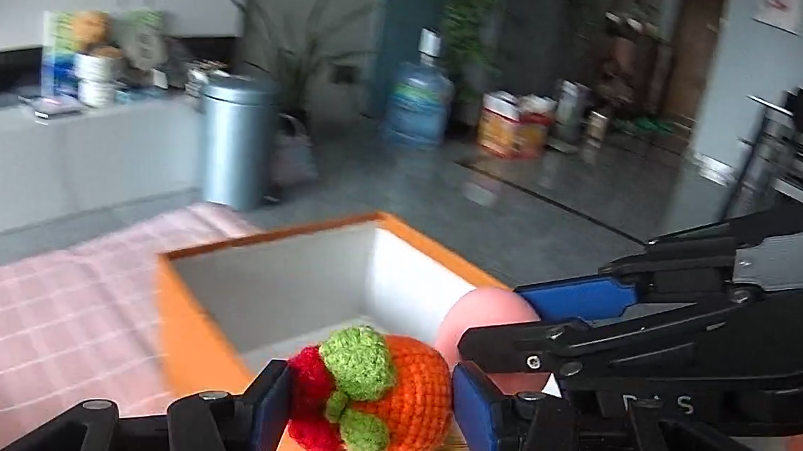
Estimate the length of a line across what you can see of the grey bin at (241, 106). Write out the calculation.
Actual size ≈ 21.2 cm
Edge pixels: (203, 143), (273, 143)
Apparent size = 273 − 203 = 70 px
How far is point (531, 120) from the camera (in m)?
2.74
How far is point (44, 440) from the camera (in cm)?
7.3
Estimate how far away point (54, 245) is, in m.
1.26
